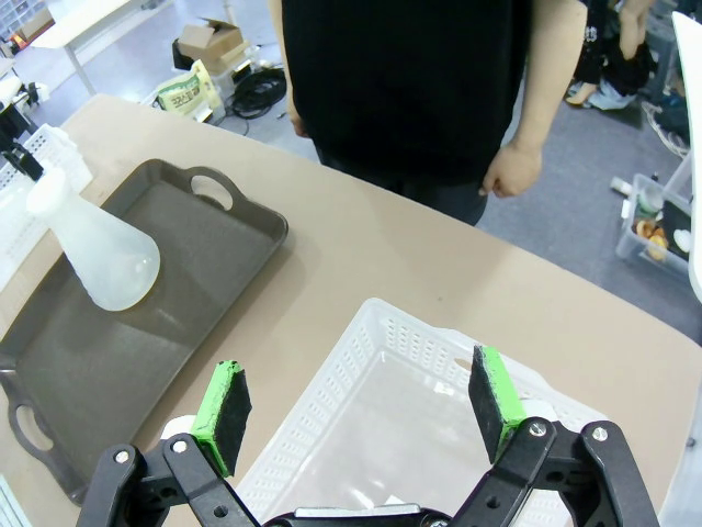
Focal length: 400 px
Prompt: Tell me how far into the scene the point at 670,108 sits, measured from the camera.
Response: 1.53 m

Prompt: Who is nearer to the camera, the point at 467,484 or the point at 591,54?
Response: the point at 467,484

Prompt: The point at 265,362: less than 0.2 m from camera?
Response: no

Prompt: What is the depth value of the point at 134,38?
Response: 2.91 m

